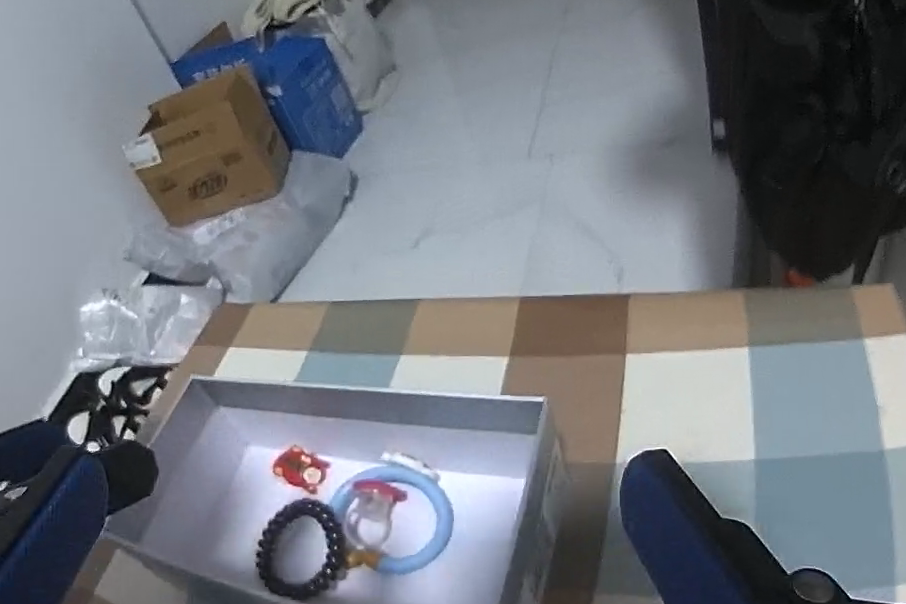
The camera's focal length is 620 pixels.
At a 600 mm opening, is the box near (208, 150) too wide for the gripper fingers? No
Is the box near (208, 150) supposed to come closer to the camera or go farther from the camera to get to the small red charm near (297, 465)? Closer
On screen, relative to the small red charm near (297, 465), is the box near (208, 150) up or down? Up
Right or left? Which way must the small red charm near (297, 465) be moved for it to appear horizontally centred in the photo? Right
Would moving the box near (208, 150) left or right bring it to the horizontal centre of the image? Right
